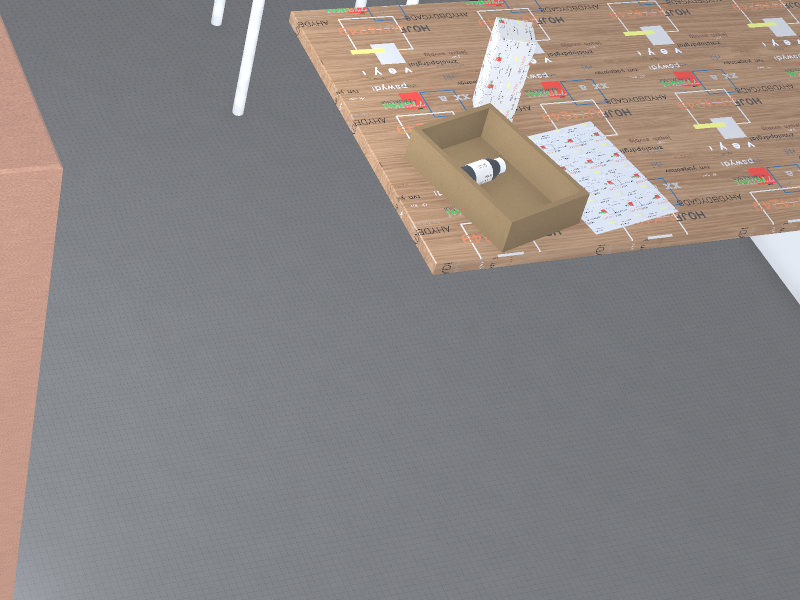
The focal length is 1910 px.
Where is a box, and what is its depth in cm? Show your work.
Position in the image: (505, 65)
Opposite edges: (494, 106), (518, 21)
Apparent size = √((518 - 494)² + (106 - 21)²) = 88 px
Actual size ≈ 17.6 cm
Distance from the camera = focal length × actual size / apparent size = 1910 × 17.6 / 88 = 382.0 cm
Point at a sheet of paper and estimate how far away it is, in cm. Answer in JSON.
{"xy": [603, 178], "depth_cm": 379.0}
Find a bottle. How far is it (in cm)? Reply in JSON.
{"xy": [485, 169], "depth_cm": 366.0}
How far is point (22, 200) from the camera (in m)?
2.369
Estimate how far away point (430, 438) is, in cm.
409.1
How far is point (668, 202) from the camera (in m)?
3.777
